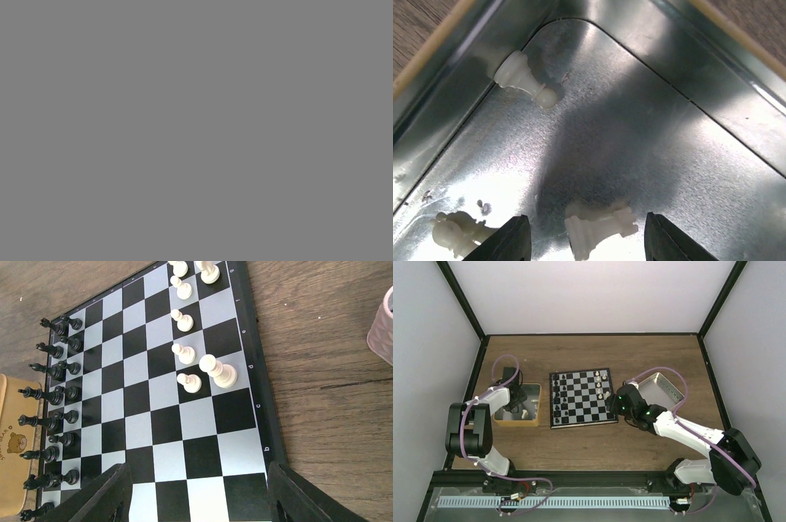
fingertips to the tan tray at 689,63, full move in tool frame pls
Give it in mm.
34 mm right / 58 mm up / 18 mm forward
